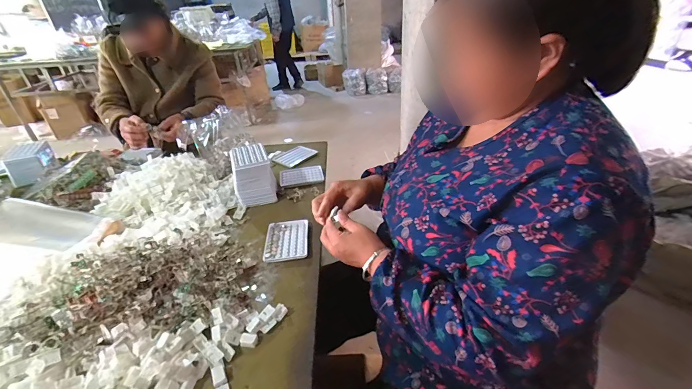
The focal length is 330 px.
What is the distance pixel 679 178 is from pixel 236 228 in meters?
2.573

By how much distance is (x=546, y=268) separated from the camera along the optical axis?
0.385m

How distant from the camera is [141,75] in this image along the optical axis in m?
1.233

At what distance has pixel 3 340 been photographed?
0.501m

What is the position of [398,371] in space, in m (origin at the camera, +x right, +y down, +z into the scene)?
(0.105, 0.351, 0.650)

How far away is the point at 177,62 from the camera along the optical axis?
125.5cm

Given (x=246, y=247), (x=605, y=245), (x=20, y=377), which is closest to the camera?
(x=605, y=245)

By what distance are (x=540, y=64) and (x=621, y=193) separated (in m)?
0.205

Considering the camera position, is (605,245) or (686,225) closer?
(605,245)

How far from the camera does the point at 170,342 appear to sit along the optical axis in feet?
1.696

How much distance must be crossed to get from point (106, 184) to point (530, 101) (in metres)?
1.043

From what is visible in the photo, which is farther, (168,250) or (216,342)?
(168,250)

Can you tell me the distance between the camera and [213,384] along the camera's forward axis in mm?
494

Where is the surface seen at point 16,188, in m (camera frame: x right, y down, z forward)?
(-1.024, -0.018, 1.051)

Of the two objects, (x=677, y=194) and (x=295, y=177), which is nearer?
(x=295, y=177)

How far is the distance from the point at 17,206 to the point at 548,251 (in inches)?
44.80

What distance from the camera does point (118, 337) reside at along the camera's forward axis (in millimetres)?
508

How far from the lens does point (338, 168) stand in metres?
2.580

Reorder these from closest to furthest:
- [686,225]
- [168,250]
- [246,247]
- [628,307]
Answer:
1. [168,250]
2. [246,247]
3. [628,307]
4. [686,225]

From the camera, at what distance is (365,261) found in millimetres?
586

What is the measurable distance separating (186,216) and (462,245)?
648 mm

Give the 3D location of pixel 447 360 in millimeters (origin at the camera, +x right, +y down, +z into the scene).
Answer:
(143, 234, 459)

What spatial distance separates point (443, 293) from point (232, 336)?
0.351 m
